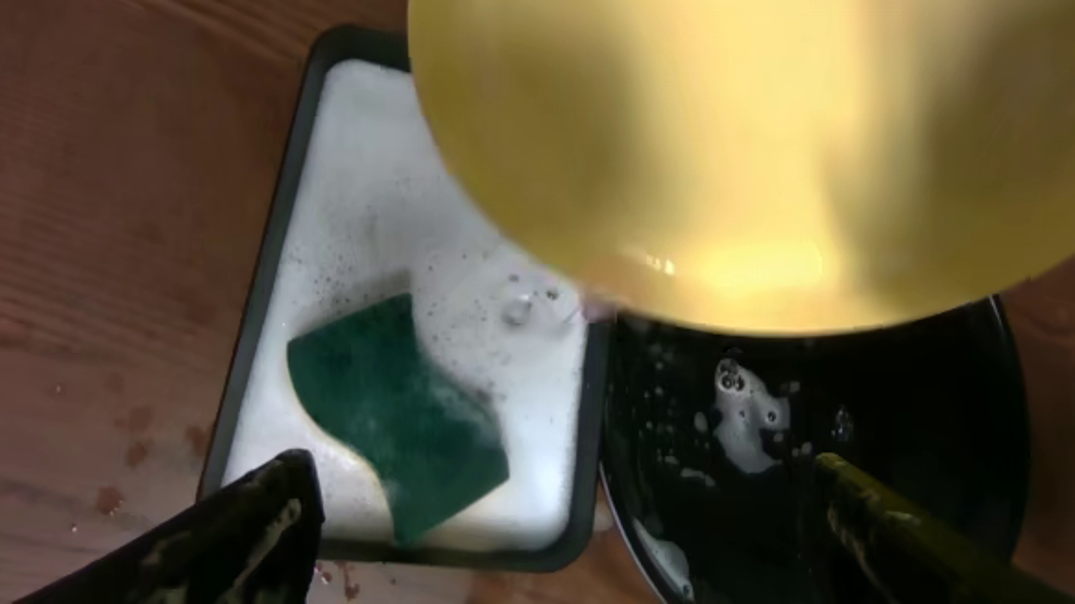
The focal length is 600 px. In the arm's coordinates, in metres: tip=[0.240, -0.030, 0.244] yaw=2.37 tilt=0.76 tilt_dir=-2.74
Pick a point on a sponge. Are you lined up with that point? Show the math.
Sponge: at (401, 422)
Spot straight below the gripper: (406, 433)
Gap right in the image ~ -0.003 m
Gap up in the image ~ 0.006 m
Image right, in the arm's axes = (cos(yaw), sin(yaw)) = (cos(2.37), sin(2.37)) = (-0.717, 0.697)
Image up, in the arm's axes = (-sin(yaw), cos(yaw)) = (-0.697, -0.717)
Move = gap right * image right + gap up * image up = -0.003 * (-0.717, 0.697) + 0.006 * (-0.697, -0.717) = (-0.002, -0.006) m
Goal = tip + move = (0.240, -0.030) + (-0.002, -0.006) = (0.238, -0.036) m
Distance to move = sqrt((-0.002)**2 + (-0.006)**2) = 0.006 m
Lined up (within 0.02 m)? 0.006 < 0.02, so yes
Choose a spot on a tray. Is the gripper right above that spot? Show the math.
Tray: at (265, 290)
Spot straight below the gripper: (406, 433)
Gap right in the image ~ -0.074 m
Gap up in the image ~ 0.070 m
Image right, in the arm's axes = (cos(yaw), sin(yaw)) = (cos(2.37), sin(2.37)) = (-0.717, 0.697)
Image up, in the arm's axes = (-sin(yaw), cos(yaw)) = (-0.697, -0.717)
Move = gap right * image right + gap up * image up = -0.074 * (-0.717, 0.697) + 0.070 * (-0.697, -0.717) = (0.004, -0.102) m
Goal = tip + move = (0.240, -0.030) + (0.004, -0.102) = (0.244, -0.132) m
Distance to move = sqrt(0.004**2 + (-0.102)**2) = 0.102 m
Lined up (within 0.02 m)? 0.102 >= 0.02, so no
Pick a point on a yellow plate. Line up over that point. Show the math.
Yellow plate: at (780, 108)
Spot straight below the gripper: (406, 433)
Gap right in the image ~ 0.078 m
Gap up in the image ~ 0.095 m
Image right, in the arm's axes = (cos(yaw), sin(yaw)) = (cos(2.37), sin(2.37)) = (-0.717, 0.697)
Image up, in the arm's axes = (-sin(yaw), cos(yaw)) = (-0.697, -0.717)
Move = gap right * image right + gap up * image up = 0.078 * (-0.717, 0.697) + 0.095 * (-0.697, -0.717) = (-0.122, -0.014) m
Goal = tip + move = (0.240, -0.030) + (-0.122, -0.014) = (0.118, -0.044) m
Distance to move = sqrt((-0.122)**2 + (-0.014)**2) = 0.123 m
Already lined up (within 0.02 m)? 0.123 >= 0.02, so no
